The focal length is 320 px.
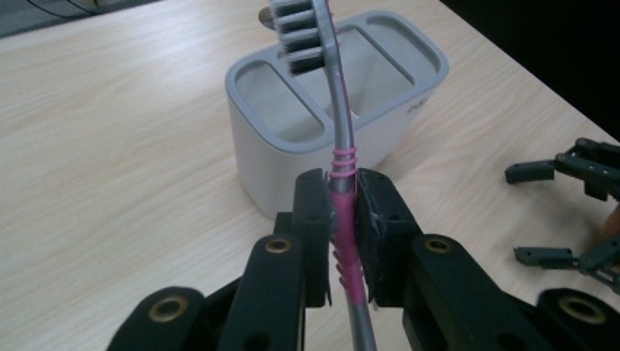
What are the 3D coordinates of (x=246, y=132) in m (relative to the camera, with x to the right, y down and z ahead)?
(-0.037, -0.025, 0.184)

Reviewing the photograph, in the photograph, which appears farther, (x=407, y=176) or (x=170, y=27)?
(x=170, y=27)

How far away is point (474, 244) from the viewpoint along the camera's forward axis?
284 mm

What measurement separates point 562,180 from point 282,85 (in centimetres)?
32.8

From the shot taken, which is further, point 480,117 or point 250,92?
point 480,117

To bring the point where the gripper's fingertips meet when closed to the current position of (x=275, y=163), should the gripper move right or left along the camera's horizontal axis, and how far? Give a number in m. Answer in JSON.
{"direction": "left", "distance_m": 0.029}

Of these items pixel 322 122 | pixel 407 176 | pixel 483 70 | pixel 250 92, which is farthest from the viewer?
pixel 483 70

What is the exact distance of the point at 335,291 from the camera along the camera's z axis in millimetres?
246

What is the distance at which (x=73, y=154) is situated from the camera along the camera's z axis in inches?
10.35

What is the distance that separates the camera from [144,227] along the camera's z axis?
0.244 metres

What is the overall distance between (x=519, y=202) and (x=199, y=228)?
0.305m

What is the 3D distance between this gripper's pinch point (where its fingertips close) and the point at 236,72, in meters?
0.111

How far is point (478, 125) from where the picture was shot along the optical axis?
1.179 feet

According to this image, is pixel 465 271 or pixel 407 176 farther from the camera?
pixel 407 176

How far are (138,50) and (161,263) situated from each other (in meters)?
0.229

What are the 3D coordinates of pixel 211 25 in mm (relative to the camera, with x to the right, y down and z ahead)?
(-115, -174, 365)

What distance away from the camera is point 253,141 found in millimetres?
181

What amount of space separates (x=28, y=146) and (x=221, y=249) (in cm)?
18.3

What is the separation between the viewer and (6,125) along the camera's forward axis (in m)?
0.266

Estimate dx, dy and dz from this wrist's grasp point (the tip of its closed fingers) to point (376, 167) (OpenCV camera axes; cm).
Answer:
(5.5, -1.6, 19.4)

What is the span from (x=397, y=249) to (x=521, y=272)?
0.886 feet

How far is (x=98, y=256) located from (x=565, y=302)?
266mm

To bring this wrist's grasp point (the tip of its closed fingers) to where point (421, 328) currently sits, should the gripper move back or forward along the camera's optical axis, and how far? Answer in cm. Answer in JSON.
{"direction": "back", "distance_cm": 4.3}

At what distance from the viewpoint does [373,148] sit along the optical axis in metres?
0.246

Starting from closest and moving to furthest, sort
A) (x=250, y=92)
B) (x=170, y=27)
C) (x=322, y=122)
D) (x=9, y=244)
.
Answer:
(x=322, y=122)
(x=250, y=92)
(x=9, y=244)
(x=170, y=27)

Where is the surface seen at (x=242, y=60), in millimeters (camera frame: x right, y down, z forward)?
(-41, -69, 189)

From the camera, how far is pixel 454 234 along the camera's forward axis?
28.5cm
